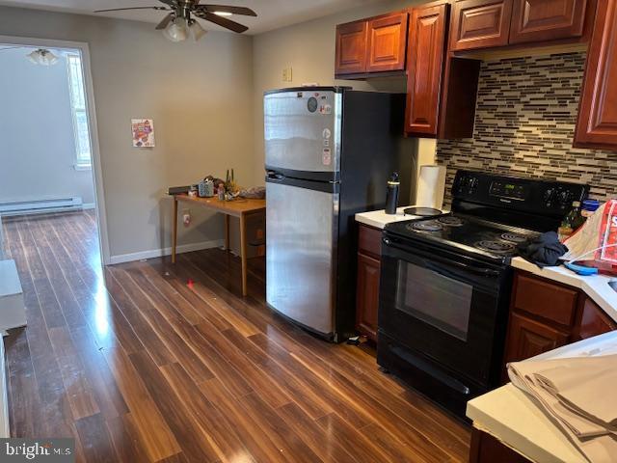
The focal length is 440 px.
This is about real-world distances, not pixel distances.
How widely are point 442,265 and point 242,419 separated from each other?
1237 mm

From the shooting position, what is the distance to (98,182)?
13.9ft

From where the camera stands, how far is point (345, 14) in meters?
3.47

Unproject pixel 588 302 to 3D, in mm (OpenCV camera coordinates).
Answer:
(1038, 263, 1631)

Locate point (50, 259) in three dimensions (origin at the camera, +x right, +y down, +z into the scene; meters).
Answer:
(-2.70, 0.30, 4.60)

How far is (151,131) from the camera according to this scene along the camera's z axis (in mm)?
4391

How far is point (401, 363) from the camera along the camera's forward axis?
2418 mm

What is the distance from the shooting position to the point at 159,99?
4.38 meters

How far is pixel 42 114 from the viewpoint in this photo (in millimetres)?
6527

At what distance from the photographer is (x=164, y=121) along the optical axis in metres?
4.45

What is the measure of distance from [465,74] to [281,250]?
1.61m

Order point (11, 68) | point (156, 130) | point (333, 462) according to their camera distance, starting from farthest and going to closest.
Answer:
1. point (11, 68)
2. point (156, 130)
3. point (333, 462)

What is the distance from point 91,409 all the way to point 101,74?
308cm

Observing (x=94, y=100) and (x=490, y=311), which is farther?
(x=94, y=100)

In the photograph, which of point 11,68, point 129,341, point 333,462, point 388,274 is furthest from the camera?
point 11,68

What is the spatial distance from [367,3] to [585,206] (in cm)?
214

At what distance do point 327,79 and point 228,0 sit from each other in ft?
3.26

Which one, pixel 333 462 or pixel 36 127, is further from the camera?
pixel 36 127

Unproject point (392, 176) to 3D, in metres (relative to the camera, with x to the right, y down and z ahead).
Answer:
(0.52, -0.34, 2.71)

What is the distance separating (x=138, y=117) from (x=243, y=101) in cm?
116

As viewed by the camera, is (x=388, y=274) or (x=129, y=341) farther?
(x=129, y=341)

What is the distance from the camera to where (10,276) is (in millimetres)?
3291

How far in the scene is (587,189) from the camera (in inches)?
82.0
